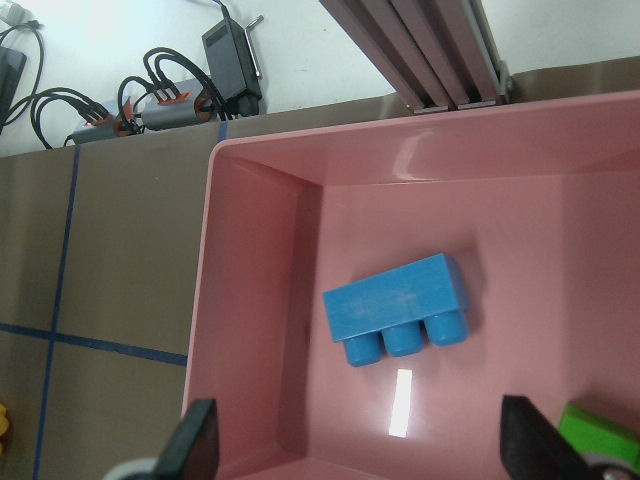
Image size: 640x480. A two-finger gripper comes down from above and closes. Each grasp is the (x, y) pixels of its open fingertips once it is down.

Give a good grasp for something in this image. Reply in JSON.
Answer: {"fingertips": [[388, 261], [419, 368]]}

